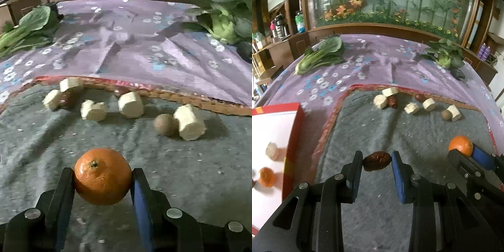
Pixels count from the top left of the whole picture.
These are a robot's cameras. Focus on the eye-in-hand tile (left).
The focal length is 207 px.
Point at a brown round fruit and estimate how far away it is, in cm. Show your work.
Position in the image: (165, 124)
Endpoints: (166, 113), (166, 136)
Apparent size = 136 - 113 = 23 px
Physical size ≈ 2.2 cm
Depth = focal length × physical size / apparent size = 207 × 2.2 / 23 = 19.8 cm
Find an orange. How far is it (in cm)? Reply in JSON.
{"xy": [102, 176], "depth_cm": 10.5}
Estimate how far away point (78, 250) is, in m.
0.141
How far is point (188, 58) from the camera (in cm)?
30.1
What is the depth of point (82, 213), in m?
0.165
